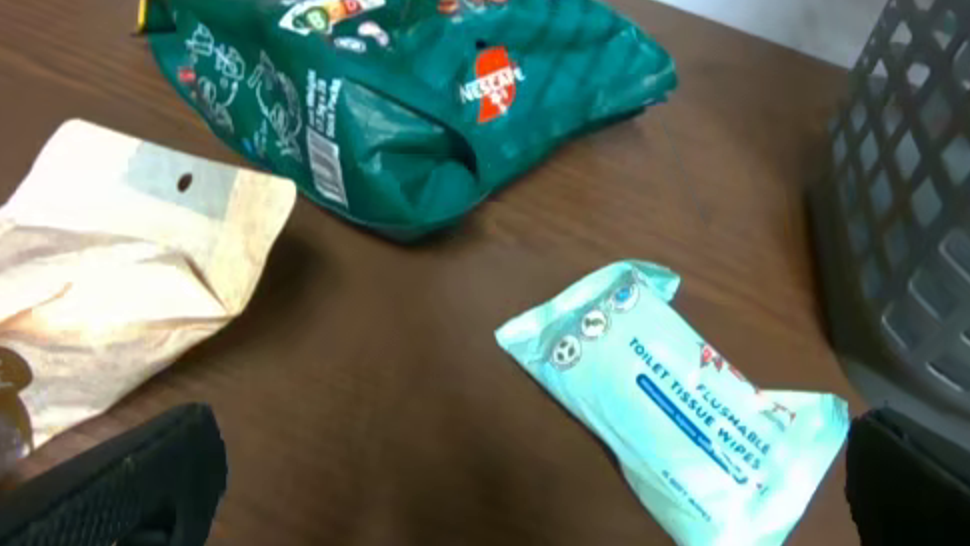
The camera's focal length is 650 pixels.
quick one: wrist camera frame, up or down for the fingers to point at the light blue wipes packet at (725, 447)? down
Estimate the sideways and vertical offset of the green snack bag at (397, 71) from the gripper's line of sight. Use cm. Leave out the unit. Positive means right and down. (-5.8, -0.4)
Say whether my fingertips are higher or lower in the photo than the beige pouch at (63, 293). Lower
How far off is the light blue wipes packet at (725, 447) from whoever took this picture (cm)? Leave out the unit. 22.0
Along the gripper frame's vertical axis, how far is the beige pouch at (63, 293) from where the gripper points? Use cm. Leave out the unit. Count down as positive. 3.4
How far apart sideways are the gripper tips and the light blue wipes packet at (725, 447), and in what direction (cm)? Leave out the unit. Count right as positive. 6.6
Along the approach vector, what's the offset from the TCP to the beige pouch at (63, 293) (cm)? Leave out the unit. 9.1
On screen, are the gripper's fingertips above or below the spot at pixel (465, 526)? Above
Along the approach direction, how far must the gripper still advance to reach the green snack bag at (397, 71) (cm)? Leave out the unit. 20.4
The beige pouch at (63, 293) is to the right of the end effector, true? No
